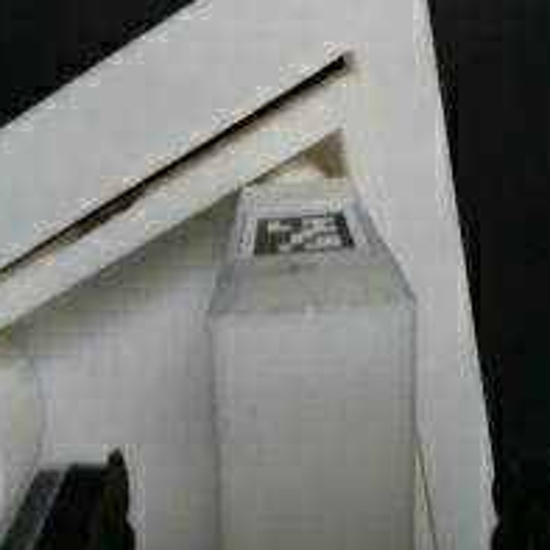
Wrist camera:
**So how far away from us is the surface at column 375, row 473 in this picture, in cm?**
Its depth is about 6.8 cm.

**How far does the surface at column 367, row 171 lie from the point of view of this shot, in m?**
It's roughly 0.124 m from the lens.

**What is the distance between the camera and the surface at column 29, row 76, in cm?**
Close to 15.0 cm.

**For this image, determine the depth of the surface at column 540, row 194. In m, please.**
It's roughly 0.152 m from the lens.

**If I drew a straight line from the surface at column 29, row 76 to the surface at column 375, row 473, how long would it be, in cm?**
Somewhere around 13.9 cm.

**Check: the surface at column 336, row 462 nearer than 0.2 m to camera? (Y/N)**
Y

